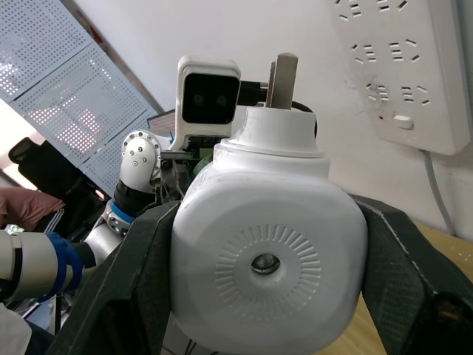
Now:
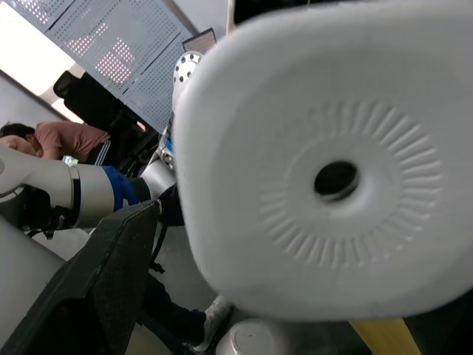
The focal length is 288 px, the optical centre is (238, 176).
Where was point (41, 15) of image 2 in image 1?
[8, 88]
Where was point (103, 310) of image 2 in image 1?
on the gripper
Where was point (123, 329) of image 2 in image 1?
on the gripper
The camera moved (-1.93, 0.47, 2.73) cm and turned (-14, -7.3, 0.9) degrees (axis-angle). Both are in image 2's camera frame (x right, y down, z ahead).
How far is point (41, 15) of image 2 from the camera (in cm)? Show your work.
In image 1: (8, 88)
Lens distortion: too large to triangulate
Estimated depth ≈ 107.7 cm
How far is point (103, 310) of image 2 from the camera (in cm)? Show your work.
In image 1: it moves with the camera, so can't triangulate
Estimated depth ≈ 6.3 cm
